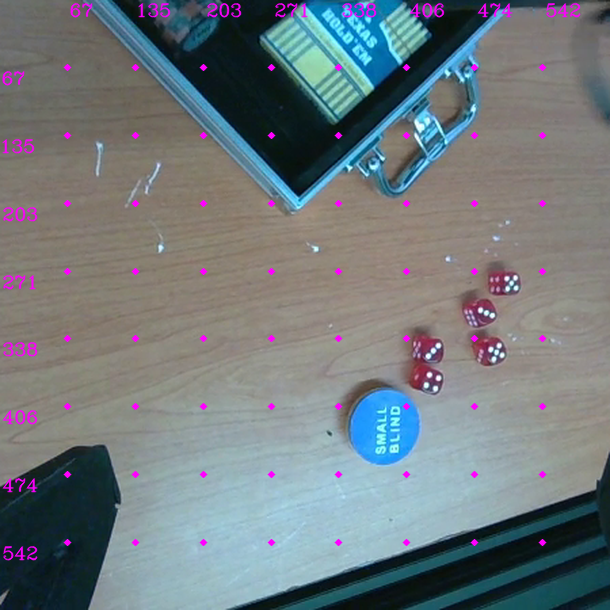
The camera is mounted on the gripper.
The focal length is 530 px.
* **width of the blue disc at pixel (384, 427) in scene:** 0.046 meters
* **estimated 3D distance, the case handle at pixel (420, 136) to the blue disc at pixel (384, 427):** 0.187 meters
